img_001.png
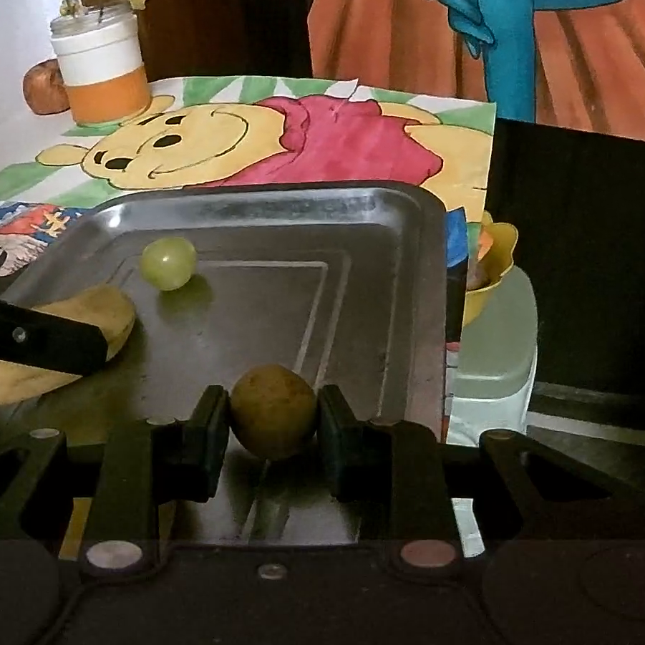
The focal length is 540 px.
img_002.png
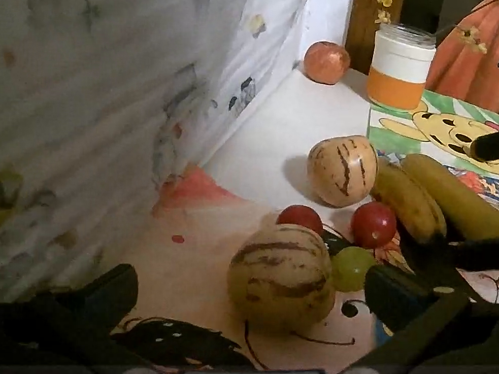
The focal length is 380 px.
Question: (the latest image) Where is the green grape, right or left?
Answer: right

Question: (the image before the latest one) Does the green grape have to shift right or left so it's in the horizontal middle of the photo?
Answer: right

